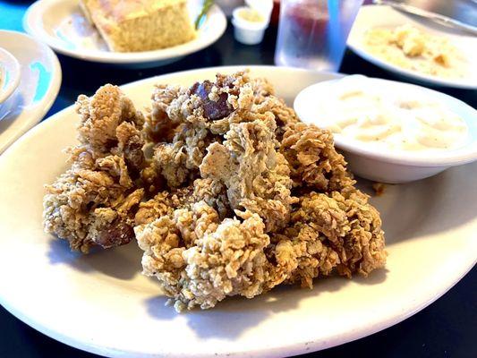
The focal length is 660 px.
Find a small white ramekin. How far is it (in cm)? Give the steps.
Position in the image: (249, 28)
Endpoints: (232, 19), (262, 36)
Apparent size = sqrt((262 - 232)^2 + (36 - 19)^2) = 34 px
Actual size: about 5.0 cm
Distance from the camera = focal length * actual size / apparent size = 660 * 5.0 / 34 = 97.1 cm
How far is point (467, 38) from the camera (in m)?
0.94
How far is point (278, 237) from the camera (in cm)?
59.2
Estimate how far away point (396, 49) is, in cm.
90.9
